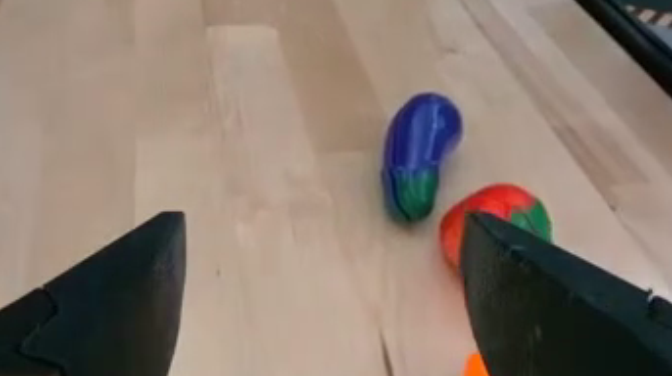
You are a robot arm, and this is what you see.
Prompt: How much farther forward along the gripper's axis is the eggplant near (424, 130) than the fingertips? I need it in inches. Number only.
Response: 7.9

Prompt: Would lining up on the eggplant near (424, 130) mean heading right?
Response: yes

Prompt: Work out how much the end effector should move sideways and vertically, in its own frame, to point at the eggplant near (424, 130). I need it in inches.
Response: 2.6 right / 2.0 down

